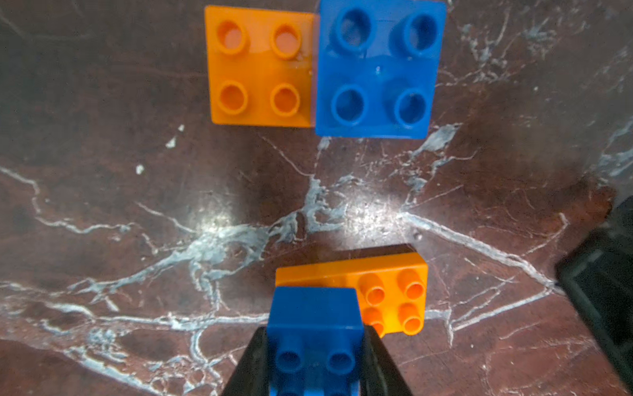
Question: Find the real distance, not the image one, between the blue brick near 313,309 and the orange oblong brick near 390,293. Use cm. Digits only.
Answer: 3.7

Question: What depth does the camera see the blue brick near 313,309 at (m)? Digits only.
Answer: 0.095

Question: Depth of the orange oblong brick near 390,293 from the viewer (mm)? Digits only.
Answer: 114

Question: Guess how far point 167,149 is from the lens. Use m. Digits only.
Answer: 0.096

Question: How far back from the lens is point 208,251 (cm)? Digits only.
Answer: 11.1

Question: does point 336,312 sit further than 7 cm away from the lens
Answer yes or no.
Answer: yes

